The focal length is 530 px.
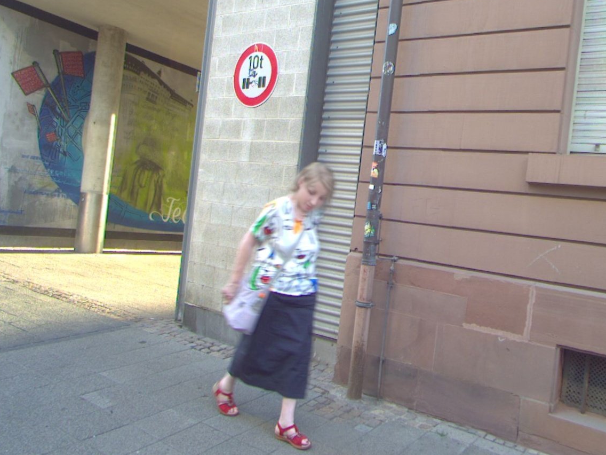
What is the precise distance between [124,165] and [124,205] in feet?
2.66

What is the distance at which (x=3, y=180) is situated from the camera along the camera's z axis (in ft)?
33.6

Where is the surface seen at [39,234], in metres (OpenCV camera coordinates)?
(-4.90, 0.13, 10.79)

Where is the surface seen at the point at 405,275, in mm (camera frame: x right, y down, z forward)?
(766, 342, 3849)

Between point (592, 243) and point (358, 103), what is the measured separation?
7.46 feet

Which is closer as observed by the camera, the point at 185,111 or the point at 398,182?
the point at 398,182

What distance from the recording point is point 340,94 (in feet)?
15.4

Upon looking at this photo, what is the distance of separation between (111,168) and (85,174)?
0.48 metres

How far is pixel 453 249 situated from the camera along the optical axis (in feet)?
12.1

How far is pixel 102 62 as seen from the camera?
34.9 feet

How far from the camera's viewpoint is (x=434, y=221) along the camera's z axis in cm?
379

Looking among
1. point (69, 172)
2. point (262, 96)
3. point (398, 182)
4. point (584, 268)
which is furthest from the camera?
point (69, 172)

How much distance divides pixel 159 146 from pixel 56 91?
2.38m

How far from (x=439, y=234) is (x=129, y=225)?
9685 millimetres

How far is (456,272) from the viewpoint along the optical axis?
11.9ft

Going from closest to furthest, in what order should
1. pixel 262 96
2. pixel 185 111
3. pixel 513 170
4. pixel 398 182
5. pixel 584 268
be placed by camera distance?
1. pixel 584 268
2. pixel 513 170
3. pixel 398 182
4. pixel 262 96
5. pixel 185 111

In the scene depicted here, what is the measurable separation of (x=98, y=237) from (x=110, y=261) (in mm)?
905

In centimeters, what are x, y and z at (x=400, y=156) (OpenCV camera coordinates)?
(76, -53, 397)

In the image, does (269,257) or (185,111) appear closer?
(269,257)

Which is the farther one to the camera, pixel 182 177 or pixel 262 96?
pixel 182 177

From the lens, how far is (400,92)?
4.01 m

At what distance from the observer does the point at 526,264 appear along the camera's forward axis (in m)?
3.33

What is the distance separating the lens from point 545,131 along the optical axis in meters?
3.29
